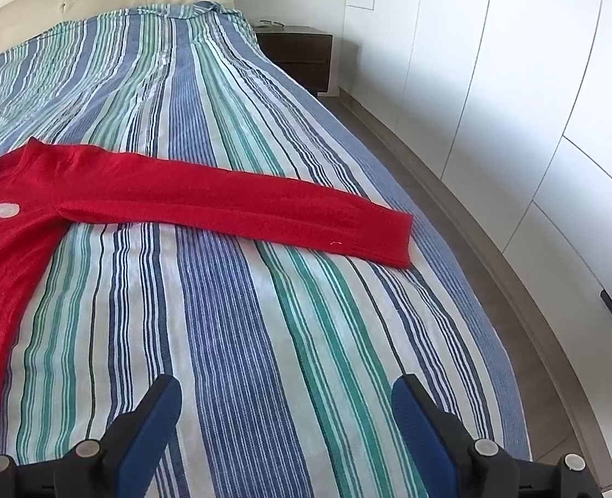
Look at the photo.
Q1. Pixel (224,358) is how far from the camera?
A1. Somewhere near 19.7 centimeters.

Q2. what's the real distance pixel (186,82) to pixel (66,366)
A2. About 59.7 centimeters.

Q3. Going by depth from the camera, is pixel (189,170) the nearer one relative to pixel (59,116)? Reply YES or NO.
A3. YES.

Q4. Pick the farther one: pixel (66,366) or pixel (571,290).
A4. That would be pixel (571,290).

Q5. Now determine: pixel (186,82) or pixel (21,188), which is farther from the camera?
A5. Pixel (186,82) is further.

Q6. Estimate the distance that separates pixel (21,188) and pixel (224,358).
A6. 37.5 centimeters or so.

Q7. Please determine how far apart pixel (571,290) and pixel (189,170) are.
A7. About 83.7 centimeters, straight-line.

